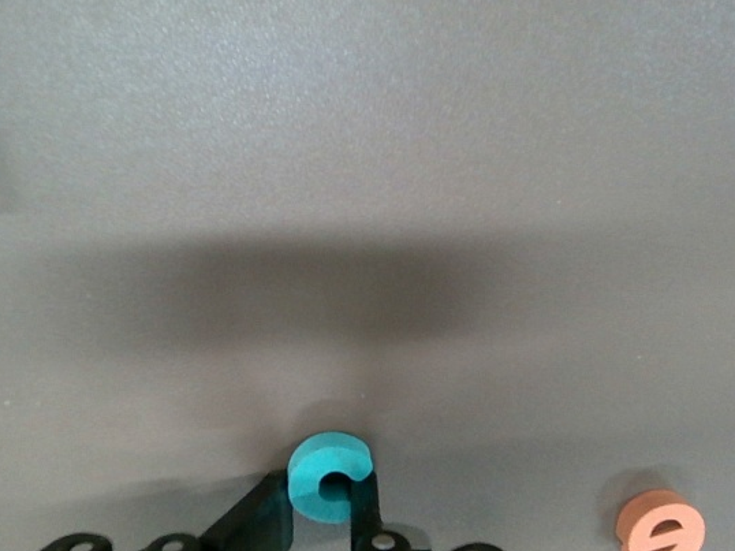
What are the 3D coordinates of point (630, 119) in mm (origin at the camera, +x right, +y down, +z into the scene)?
(68, -40, 141)

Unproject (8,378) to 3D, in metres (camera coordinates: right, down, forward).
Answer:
(-0.094, 0.027, 0.133)

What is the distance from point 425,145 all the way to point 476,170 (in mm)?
15

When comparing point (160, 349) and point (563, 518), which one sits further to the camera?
point (563, 518)

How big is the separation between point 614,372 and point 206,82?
0.447 ft

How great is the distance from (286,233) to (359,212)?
20 millimetres

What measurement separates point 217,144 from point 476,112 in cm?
6.5

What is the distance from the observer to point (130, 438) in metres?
0.140

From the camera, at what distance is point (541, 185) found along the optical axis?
5.58 inches

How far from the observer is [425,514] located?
0.157m

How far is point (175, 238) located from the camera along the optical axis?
13.2 centimetres

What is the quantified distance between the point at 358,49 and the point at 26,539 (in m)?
0.160

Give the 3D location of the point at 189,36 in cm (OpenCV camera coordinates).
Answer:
(-4.1, -5.5, 12.3)

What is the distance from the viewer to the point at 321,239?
13.7 cm

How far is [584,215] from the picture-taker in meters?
0.145

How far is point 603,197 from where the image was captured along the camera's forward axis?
145mm

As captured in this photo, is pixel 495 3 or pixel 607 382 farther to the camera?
pixel 607 382

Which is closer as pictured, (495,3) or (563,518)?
(495,3)

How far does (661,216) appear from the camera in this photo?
148mm

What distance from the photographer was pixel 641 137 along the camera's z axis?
0.468ft

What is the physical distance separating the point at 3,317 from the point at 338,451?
0.093 m
